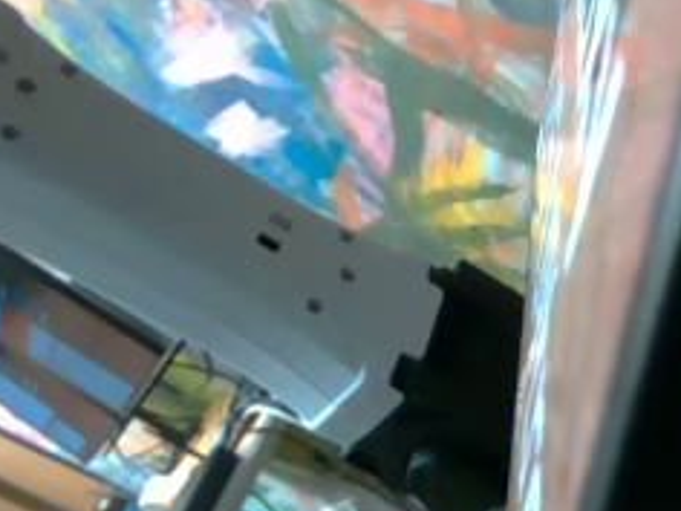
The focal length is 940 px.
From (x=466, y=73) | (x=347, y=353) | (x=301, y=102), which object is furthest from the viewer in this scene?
(x=301, y=102)

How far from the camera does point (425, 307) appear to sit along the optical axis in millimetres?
348

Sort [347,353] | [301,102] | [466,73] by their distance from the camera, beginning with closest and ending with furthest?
[347,353] → [466,73] → [301,102]

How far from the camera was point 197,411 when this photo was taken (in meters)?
2.30

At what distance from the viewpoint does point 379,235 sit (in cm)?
144.5

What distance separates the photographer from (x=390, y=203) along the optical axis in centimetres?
136.8

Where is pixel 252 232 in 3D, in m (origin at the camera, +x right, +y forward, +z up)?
(-0.029, 0.340, 0.008)

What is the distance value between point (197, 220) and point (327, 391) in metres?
0.07

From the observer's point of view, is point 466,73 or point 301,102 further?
point 301,102

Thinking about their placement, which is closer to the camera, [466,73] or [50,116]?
[50,116]

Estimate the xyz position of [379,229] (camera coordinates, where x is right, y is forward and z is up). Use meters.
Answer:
(0.064, 1.438, 0.039)

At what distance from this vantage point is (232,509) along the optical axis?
1.56 meters

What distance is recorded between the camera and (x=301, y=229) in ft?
1.13

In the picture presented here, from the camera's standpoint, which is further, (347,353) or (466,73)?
(466,73)

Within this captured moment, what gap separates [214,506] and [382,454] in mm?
1263

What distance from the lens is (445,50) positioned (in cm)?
106.5

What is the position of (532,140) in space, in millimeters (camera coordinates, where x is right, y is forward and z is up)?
(235, 1125, 141)

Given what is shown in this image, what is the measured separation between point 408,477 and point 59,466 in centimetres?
385.6

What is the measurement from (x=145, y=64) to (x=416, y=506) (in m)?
1.09

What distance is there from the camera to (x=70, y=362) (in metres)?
2.03

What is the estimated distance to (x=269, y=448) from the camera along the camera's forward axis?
64.00 inches

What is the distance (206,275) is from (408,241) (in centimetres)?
110.9

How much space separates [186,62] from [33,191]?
101.3 cm
